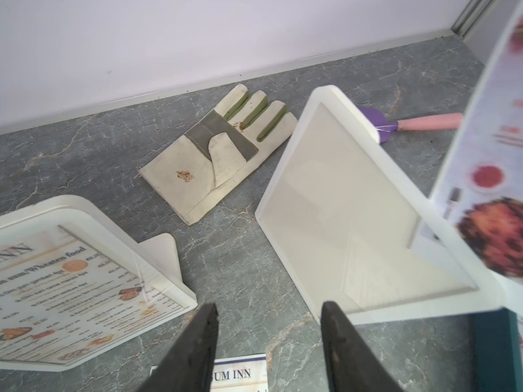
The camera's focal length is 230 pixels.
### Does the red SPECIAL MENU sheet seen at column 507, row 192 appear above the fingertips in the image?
Yes.

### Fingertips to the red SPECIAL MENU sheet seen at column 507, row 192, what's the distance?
It measures 5 inches.

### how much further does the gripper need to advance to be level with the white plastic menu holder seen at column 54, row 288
Looks like 2 inches.

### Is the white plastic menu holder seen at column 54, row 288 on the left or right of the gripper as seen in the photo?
Going by the photo, left.

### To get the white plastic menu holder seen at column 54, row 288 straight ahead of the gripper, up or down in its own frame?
It's down.

